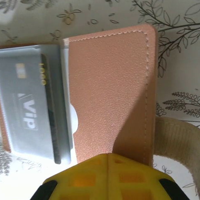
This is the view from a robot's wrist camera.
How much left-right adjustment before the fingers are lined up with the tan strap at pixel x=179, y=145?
Right 3.4 cm.
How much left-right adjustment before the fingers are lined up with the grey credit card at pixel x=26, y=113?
Left 6.5 cm.
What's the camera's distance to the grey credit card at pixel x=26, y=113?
13.1 cm.
